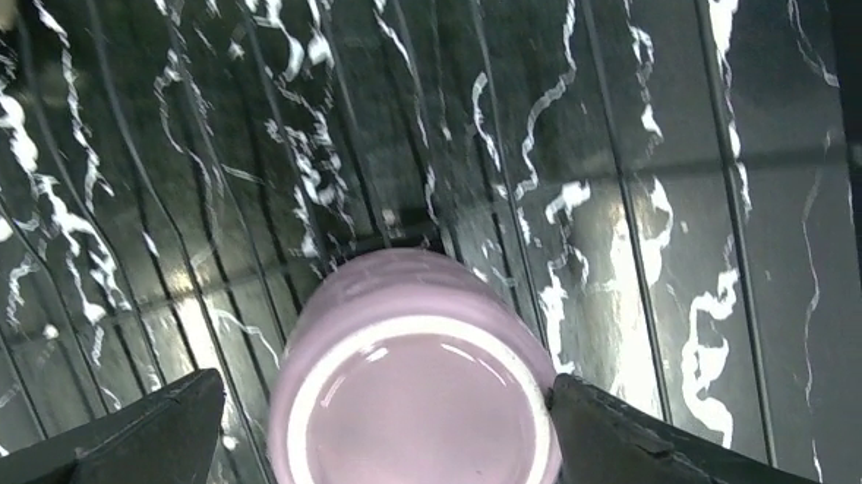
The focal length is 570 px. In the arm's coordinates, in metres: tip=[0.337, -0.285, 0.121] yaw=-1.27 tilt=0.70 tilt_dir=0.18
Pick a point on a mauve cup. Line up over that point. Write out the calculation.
Mauve cup: at (414, 449)
Spot straight below the gripper: (388, 386)
Error right in the image ≈ 0.007 m
Error up in the image ≈ -0.017 m
Image right, in the arm's axes = (cos(yaw), sin(yaw)) = (cos(-1.27), sin(-1.27)) = (0.296, -0.955)
Image up, in the arm's axes = (-sin(yaw), cos(yaw)) = (0.955, 0.296)
Move = error right × image right + error up × image up = 0.007 × (0.296, -0.955) + (-0.017) × (0.955, 0.296) = (-0.014, -0.012) m
New position = tip + move = (0.337, -0.285) + (-0.014, -0.012) = (0.323, -0.297) m
Length of the move = √((-0.014)² + (-0.012)²) = 0.018 m
Lined up already (within 0.02 m)? 0.018 < 0.02, so yes
